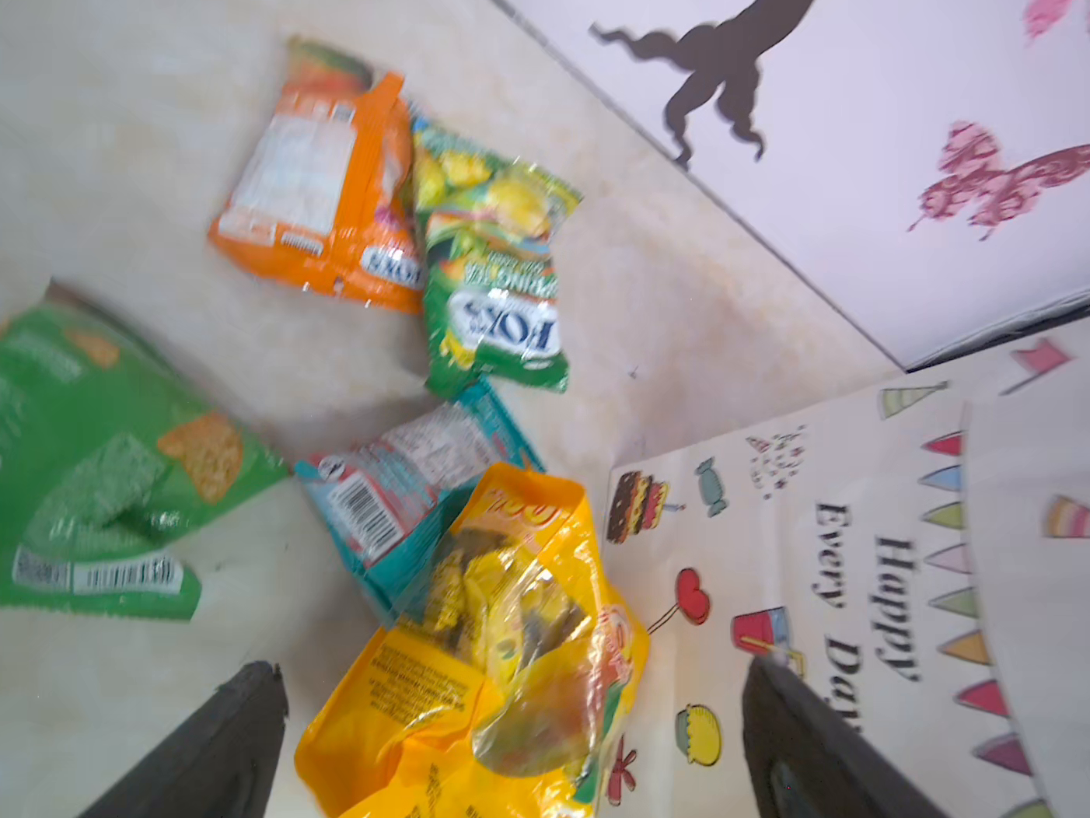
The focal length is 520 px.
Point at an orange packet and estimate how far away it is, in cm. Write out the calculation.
Location: (316, 219)
Endpoints: (307, 289), (392, 73)
Size in pixels = √((392 − 307)² + (289 − 73)²) = 232 px
True size ≈ 14.2 cm
Distance = focal length × true size / size in pixels = 520 × 14.2 / 232 = 31.8 cm
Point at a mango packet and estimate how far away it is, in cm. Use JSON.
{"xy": [461, 735], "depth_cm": 20.0}
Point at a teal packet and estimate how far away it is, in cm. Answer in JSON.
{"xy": [393, 488], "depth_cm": 25.0}
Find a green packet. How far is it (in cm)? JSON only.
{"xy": [20, 476], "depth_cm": 16.8}
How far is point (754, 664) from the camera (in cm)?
9.1
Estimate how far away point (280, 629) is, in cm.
24.9
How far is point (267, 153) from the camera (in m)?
0.29
